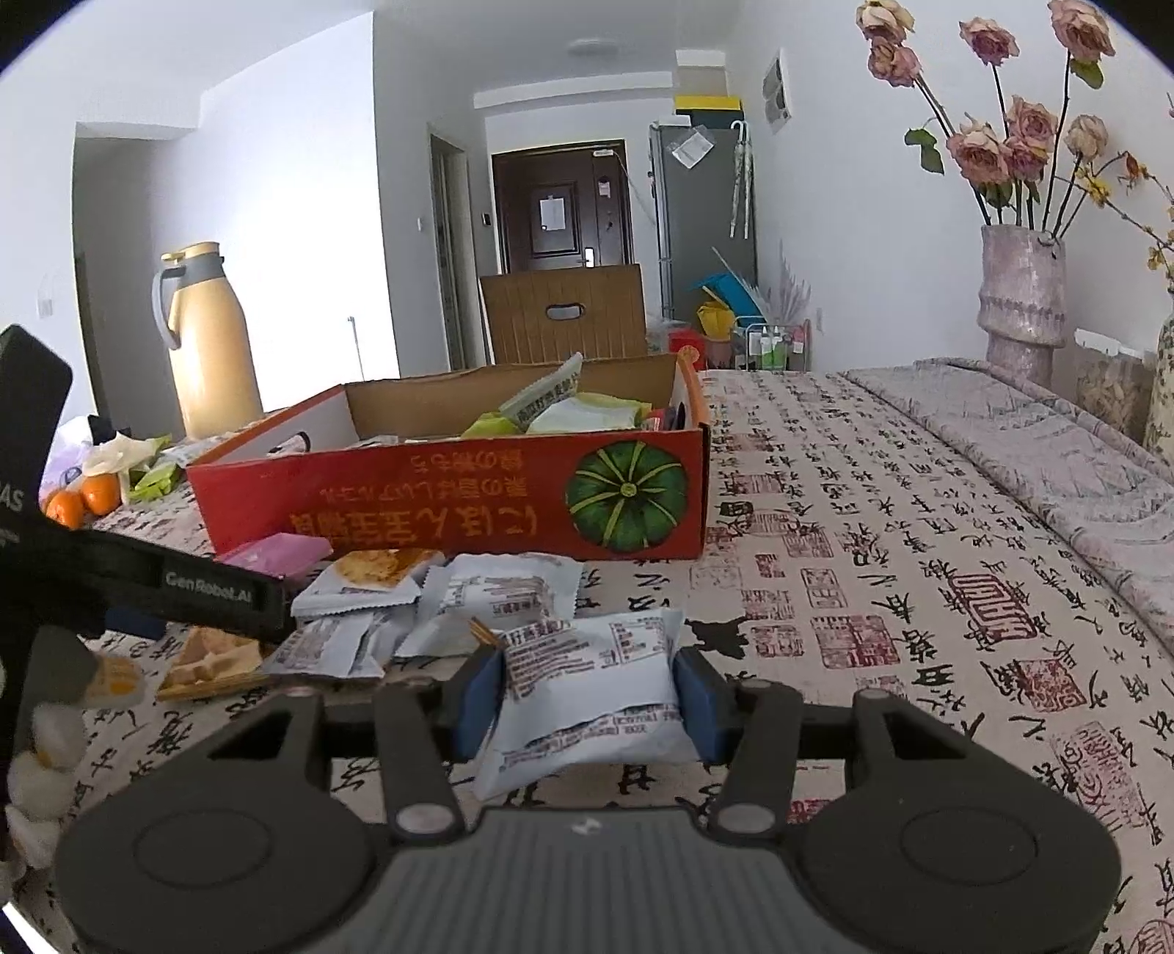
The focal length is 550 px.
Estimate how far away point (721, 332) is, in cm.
251.9
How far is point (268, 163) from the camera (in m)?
2.20
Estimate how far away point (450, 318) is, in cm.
355.3
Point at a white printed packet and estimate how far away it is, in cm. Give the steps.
Location: (507, 594)
Endpoints: (419, 606), (575, 603)
Span in pixels = √((575 - 419)² + (606 - 603)²) = 156 px
True span ≈ 6.5 cm
Distance = focal length · true span / span in pixels = 550 · 6.5 / 156 = 22.9 cm
